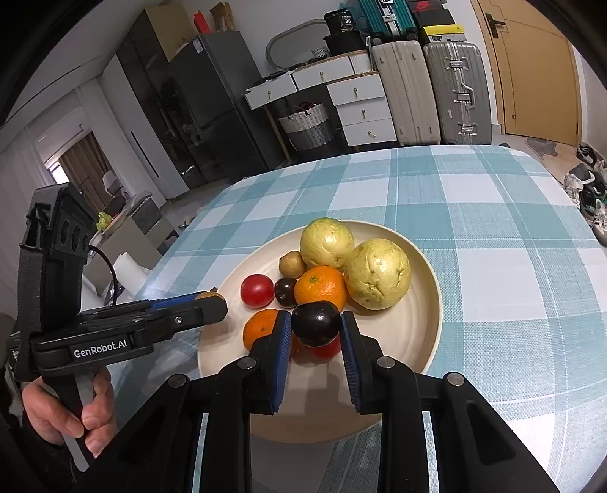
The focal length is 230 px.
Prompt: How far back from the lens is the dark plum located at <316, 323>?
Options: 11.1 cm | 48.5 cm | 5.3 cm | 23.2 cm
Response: 11.1 cm

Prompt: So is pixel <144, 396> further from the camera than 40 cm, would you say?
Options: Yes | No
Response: No

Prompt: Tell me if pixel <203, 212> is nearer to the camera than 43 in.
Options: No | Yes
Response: Yes

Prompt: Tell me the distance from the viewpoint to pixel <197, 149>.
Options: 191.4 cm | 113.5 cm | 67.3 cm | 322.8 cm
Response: 191.4 cm

